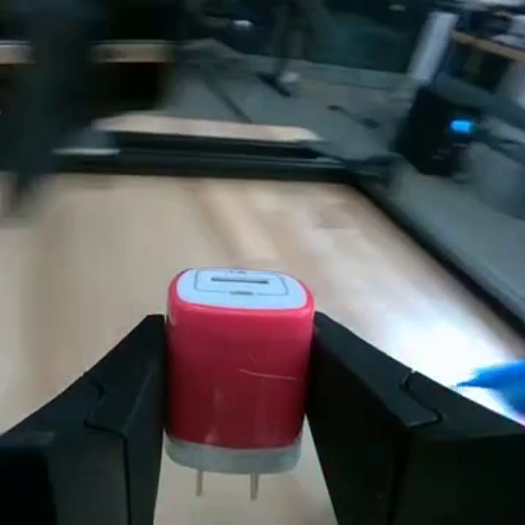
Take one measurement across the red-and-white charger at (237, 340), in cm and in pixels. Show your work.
Actual span: about 4.1 cm
Edges: (228, 472), (243, 270)
Apparent span = sqrt((243 - 228)^2 + (472 - 270)^2) = 203 px
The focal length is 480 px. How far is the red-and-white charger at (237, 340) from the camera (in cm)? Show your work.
Depth = focal length * actual span / apparent span = 480 * 4.1 / 203 = 9.7 cm
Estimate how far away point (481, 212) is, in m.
2.800
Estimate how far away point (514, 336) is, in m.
0.366
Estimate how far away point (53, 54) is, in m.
0.162
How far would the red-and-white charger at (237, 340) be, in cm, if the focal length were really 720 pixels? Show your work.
Depth = focal length * actual span / apparent span = 720 * 4.1 / 203 = 14.5 cm
